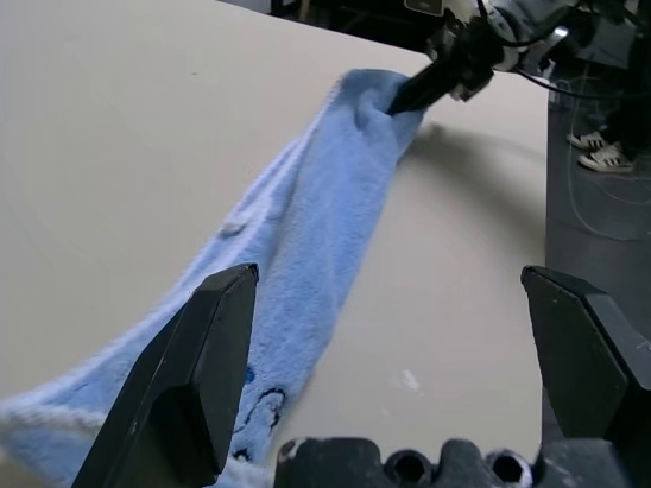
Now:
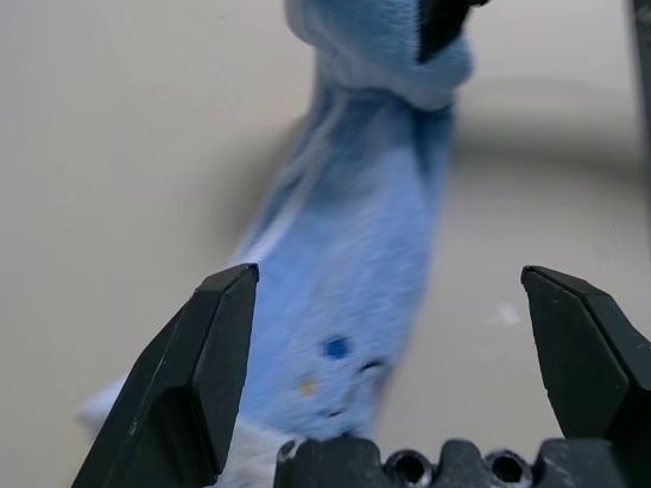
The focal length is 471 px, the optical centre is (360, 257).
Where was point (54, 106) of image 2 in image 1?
[46, 106]
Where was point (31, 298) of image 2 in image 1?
[9, 270]
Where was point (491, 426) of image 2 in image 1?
[426, 427]
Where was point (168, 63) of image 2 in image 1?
[162, 90]
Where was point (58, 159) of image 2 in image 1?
[47, 153]
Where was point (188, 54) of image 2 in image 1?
[182, 85]
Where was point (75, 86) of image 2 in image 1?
[69, 92]
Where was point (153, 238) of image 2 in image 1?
[136, 235]
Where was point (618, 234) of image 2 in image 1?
hidden
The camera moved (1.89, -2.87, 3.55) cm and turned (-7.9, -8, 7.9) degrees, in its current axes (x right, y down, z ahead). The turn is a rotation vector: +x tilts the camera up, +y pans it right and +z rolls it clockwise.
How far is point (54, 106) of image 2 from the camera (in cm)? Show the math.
In image 1: (46, 106)
Lens distortion: small
Corrected for the turn = (46, 106) rotated by (7.9, 8, -7.9) degrees = (101, 86)
Parallax in x = 101 − 54 = 47 px
Pixels from centre = 101 − 360 = -259 px
Depth = (focal length × move right − pixels from centre × move ahead) ÷ parallax = (471 × 1.89 − (-259) × 3.55) ÷ 47 = (890.19 − (-919.45)) ÷ 47 = 1809.64 ÷ 47 = 38.5 cm
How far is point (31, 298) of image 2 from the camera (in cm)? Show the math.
In image 1: (9, 270)
Lens distortion: small
Corrected for the turn = (9, 270) rotated by (7.9, 8, -7.9) degrees = (103, 246)
Parallax in x = 103 − 31 = 72 px
Pixels from centre = 103 − 360 = -257 px
Depth = (focal length × move right − pixels from centre × move ahead) ÷ parallax = (471 × 1.89 − (-257) × 3.55) ÷ 72 = (890.19 − (-912.35)) ÷ 72 = 1802.54 ÷ 72 = 25.0 cm
